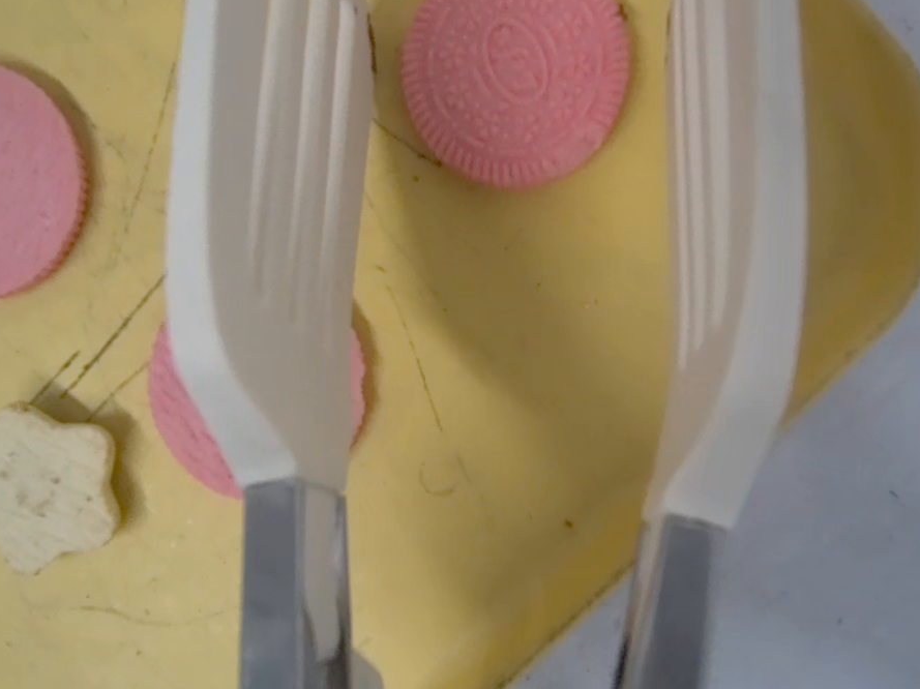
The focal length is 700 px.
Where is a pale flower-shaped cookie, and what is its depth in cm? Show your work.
Location: (32, 493)
Opposite edges: (8, 561), (83, 423)
Apparent size = √((83 − 8)² + (561 − 423)²) = 157 px
True size ≈ 3.0 cm
Depth = focal length × true size ÷ apparent size = 700 × 3.0 ÷ 157 = 13.4 cm
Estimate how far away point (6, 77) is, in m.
0.13
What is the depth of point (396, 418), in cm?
13.9
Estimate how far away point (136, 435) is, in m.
0.14
